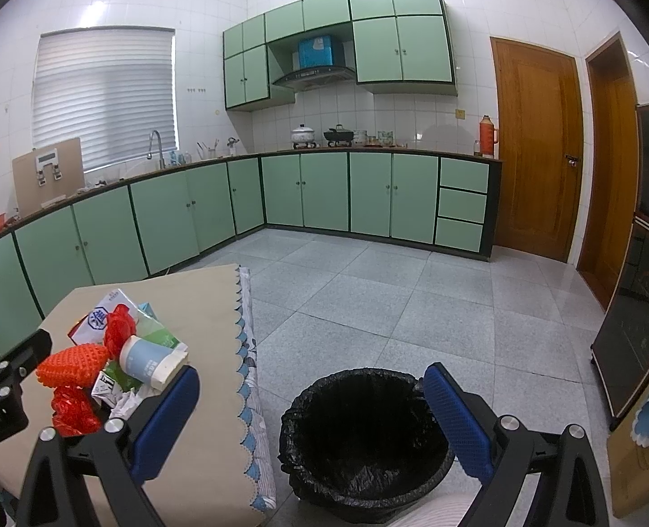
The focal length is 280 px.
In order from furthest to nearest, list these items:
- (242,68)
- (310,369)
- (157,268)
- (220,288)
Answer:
(242,68) → (157,268) → (310,369) → (220,288)

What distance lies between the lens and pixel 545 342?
3.367 feet

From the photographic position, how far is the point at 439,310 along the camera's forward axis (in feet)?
4.480

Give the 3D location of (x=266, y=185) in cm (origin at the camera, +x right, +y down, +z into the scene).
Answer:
(-57.5, -78.8, 266.9)

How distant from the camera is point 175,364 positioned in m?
0.265

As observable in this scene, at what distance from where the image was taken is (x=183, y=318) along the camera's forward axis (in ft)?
1.479

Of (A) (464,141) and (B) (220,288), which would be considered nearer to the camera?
(B) (220,288)

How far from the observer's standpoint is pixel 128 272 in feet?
5.188

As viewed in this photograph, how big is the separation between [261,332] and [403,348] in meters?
0.653

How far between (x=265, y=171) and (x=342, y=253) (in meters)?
1.222

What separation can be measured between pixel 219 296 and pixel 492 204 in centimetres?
196.5

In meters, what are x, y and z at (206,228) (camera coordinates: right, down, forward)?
(-0.981, -0.310, 2.159)

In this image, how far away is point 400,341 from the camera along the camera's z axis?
115.3 centimetres

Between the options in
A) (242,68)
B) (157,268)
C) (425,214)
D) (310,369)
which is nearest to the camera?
(310,369)

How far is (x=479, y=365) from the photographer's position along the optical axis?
3.159ft

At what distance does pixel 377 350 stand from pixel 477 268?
119.3 cm

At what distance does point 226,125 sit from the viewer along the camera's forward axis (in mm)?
2738

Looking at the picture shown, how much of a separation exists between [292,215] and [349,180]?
698mm

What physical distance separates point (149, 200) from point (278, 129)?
1871 millimetres

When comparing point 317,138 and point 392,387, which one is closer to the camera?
point 392,387

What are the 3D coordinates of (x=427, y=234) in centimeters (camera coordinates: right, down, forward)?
(81.7, -23.7, 209.7)

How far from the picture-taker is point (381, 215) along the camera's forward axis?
87.50 inches

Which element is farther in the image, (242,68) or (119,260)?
(242,68)
